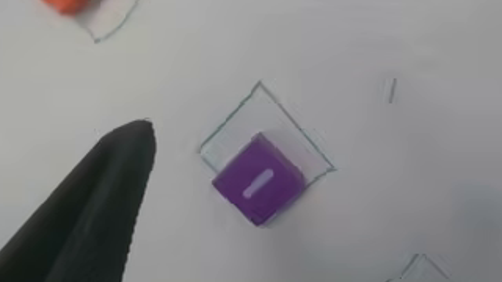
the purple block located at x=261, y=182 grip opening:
3 cm
